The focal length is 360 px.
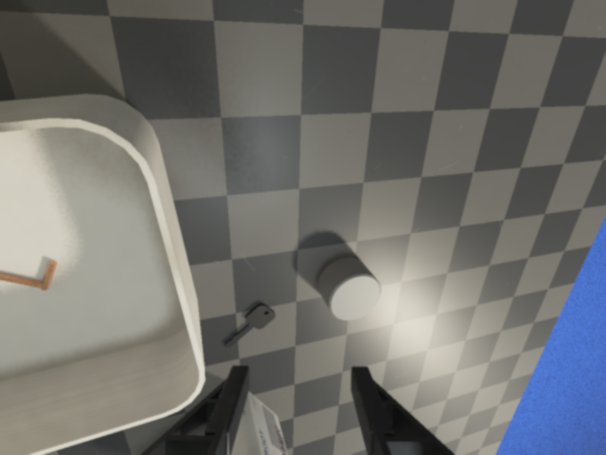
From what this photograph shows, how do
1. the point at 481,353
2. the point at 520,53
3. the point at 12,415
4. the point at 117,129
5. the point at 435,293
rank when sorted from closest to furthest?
the point at 117,129
the point at 12,415
the point at 520,53
the point at 435,293
the point at 481,353

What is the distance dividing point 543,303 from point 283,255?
34.3cm

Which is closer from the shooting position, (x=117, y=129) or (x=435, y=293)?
(x=117, y=129)

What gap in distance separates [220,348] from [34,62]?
0.23 metres

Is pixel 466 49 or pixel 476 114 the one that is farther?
pixel 476 114

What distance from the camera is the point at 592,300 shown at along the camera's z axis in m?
1.81

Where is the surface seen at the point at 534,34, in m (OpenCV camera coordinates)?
(0.168, -0.140, 0.260)

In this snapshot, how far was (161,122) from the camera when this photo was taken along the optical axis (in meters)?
0.21

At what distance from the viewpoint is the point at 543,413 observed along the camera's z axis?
2.26 meters

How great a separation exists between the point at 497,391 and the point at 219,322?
415 millimetres

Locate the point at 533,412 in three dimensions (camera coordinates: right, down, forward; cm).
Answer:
(141.9, 113.9, 220.8)

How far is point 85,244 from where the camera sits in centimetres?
22.4

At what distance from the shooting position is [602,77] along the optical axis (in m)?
0.30

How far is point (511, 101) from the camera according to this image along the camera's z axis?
0.920 ft

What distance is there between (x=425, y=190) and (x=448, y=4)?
129mm

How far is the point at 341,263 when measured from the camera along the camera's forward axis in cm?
29.0

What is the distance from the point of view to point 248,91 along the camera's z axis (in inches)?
8.52

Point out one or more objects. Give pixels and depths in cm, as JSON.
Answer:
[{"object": "cylinder", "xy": [348, 288], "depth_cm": 27.8}, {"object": "hex key", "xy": [33, 282], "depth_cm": 22.1}]
